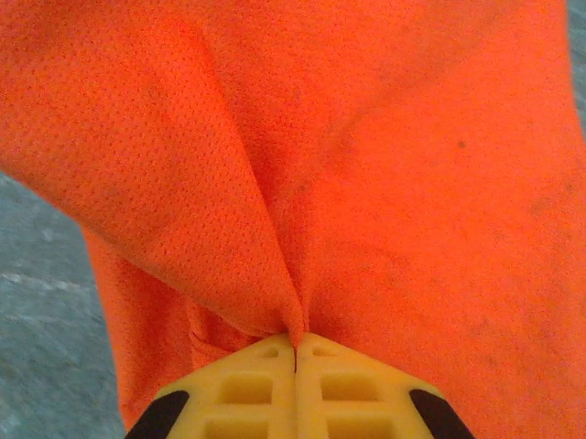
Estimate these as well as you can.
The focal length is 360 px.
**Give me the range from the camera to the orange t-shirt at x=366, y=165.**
12.1 centimeters.

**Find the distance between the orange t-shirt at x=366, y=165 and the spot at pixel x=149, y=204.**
7.3 centimeters.

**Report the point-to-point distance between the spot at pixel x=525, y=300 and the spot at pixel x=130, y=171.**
12.1 centimeters.

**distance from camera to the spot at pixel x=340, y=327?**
10.7 centimeters.

